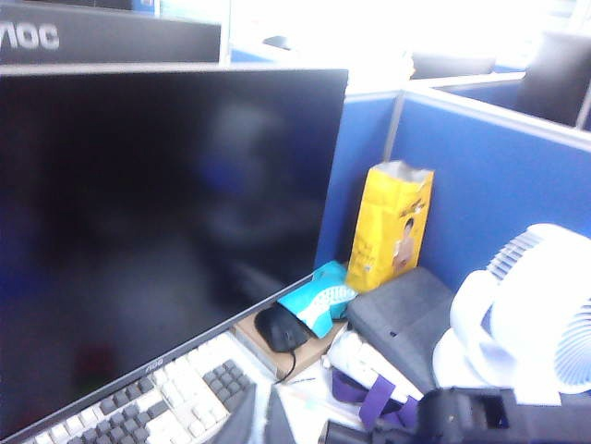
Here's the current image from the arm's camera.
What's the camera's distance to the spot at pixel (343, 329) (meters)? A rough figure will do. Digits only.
0.81
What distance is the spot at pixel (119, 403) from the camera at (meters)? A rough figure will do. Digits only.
0.62
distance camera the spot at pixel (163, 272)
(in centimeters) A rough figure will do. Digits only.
47
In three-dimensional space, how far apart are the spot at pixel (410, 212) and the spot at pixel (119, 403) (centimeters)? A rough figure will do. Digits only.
62
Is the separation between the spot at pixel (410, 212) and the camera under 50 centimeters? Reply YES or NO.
NO
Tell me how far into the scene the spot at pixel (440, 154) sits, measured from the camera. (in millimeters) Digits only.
877
